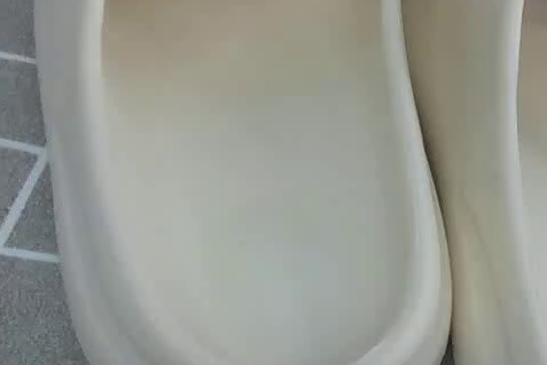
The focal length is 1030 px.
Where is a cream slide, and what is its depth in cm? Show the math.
Position in the image: (252, 238)
Edge pixels: (51, 158), (414, 109)
Apparent span = sqrt((414 - 51)^2 + (158 - 109)^2) = 366 px
Real span: about 9.1 cm
Depth = focal length * real span / apparent span = 1030 * 9.1 / 366 = 25.6 cm
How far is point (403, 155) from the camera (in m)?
0.27
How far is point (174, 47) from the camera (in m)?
0.30
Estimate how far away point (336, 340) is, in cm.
23.3
